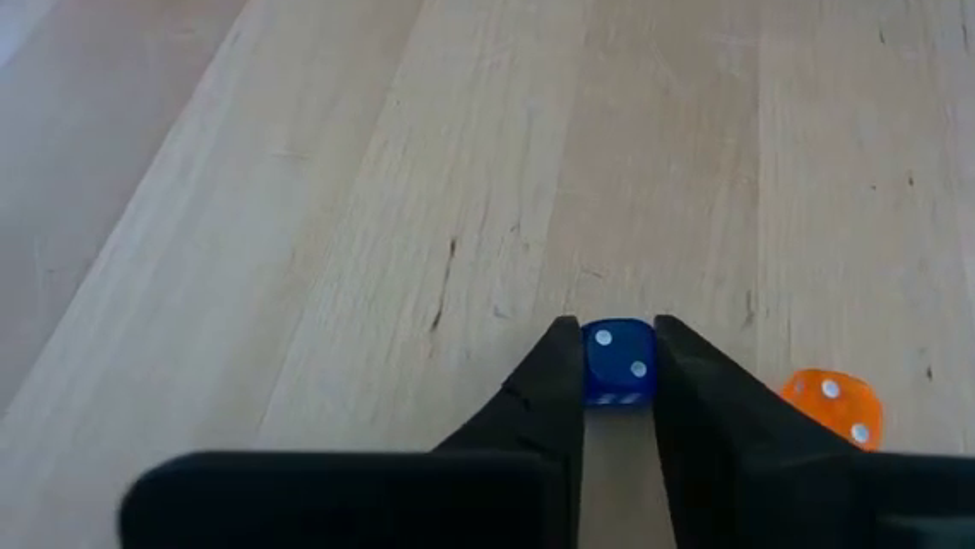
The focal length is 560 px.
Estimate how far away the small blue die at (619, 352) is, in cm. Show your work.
True span ≈ 1.6 cm
Endpoints: (619, 318), (619, 406)
Span in pixels = 406 - 318 = 88 px
Distance = focal length * true span / span in pixels = 560 * 1.6 / 88 = 10.2 cm
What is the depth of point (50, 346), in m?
0.112
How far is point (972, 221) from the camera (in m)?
0.133
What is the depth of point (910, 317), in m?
0.123
